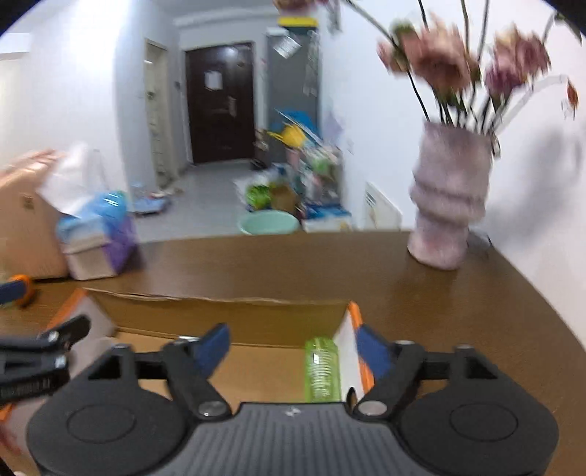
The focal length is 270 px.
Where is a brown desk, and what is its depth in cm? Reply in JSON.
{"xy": [458, 311], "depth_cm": 33.3}
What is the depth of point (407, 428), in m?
0.047
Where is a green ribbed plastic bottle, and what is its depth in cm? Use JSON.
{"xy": [321, 370], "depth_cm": 24.0}
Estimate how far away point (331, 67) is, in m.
1.781
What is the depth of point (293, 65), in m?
2.201
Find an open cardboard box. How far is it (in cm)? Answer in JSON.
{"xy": [220, 315], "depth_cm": 27.1}
